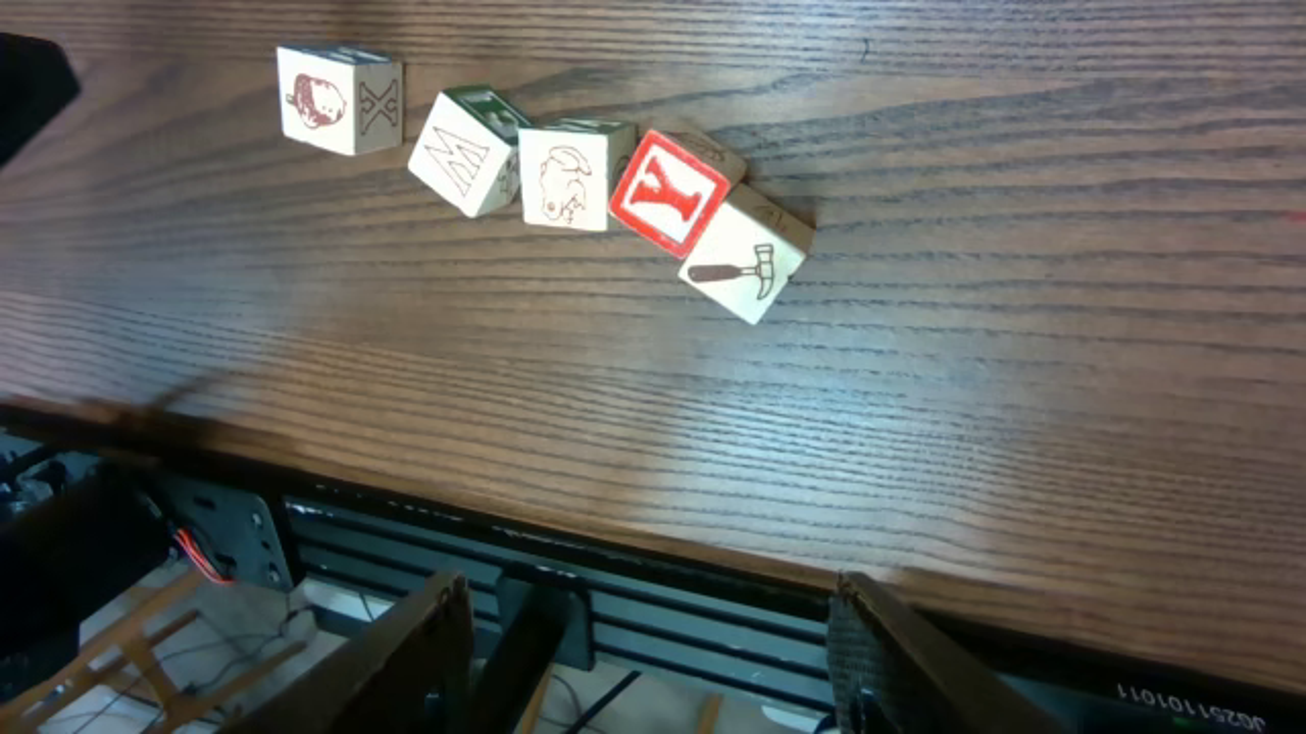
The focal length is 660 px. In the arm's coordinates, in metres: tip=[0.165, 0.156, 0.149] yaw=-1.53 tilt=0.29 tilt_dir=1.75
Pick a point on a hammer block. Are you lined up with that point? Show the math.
Hammer block: at (745, 257)
Spot straight below the gripper: (766, 295)
Error right in the picture ≈ -0.008 m
Error up in the picture ≈ 0.011 m
Picture right, in the arm's axes = (cos(yaw), sin(yaw)) = (cos(-1.53), sin(-1.53)) = (0.041, -0.999)
Picture up, in the arm's axes = (-sin(yaw), cos(yaw)) = (0.999, 0.041)
Move = error right × picture right + error up × picture up = -0.008 × (0.041, -0.999) + 0.011 × (0.999, 0.041) = (0.011, 0.008) m
New position = tip + move = (0.165, 0.156) + (0.011, 0.008) = (0.176, 0.164) m
Distance to move = √(0.011² + 0.008²) = 0.014 m
Lined up (within 0.02 m)? 0.014 < 0.02, so yes
